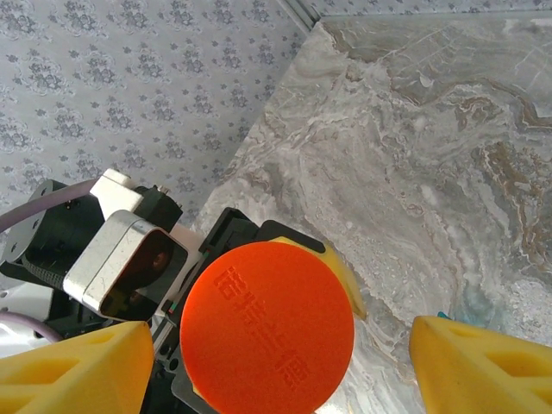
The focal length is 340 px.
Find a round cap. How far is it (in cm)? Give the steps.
Pixel: (267, 329)
Edges: (180, 327), (353, 327)
Span in the image = 353 - 180 = 173 px
Actual span ≈ 4.7 cm
Depth = focal length * actual span / span in the image = 340 * 4.7 / 173 = 9.2 cm
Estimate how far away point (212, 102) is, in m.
0.738
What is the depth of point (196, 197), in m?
0.808
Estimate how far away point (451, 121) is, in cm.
43.7
